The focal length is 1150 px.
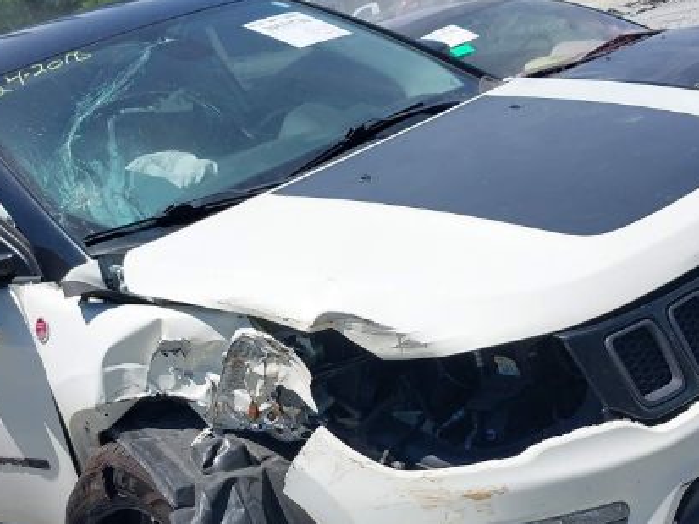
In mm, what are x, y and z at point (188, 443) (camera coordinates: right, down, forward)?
(-414, 468, 2923)

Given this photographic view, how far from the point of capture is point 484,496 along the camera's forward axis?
7.90ft

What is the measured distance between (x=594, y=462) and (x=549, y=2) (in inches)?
245

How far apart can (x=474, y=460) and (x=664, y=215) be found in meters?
0.75

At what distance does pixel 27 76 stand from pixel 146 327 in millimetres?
1303

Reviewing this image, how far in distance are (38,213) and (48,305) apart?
0.94ft

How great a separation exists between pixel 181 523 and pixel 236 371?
15.4 inches

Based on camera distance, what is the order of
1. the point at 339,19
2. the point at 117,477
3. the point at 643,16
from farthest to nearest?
the point at 643,16 > the point at 339,19 > the point at 117,477

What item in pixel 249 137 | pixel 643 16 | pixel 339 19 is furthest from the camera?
pixel 643 16

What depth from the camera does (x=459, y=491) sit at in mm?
2425

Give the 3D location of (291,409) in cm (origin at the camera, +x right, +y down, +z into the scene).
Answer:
(-14, 35, 268)

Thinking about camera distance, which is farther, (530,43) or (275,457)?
(530,43)

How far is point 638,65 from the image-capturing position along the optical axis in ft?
20.2

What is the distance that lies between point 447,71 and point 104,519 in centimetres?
213

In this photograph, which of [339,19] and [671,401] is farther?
[339,19]

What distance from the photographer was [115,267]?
3052 millimetres

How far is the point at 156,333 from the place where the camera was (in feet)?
9.51

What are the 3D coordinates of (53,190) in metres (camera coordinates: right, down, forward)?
(-0.87, -0.21, 3.37)

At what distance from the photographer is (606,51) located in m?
7.07

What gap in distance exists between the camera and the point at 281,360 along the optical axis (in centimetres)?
267

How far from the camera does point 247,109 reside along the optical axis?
3.88 metres

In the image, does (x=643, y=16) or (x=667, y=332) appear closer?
(x=667, y=332)

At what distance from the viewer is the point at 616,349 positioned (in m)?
2.48
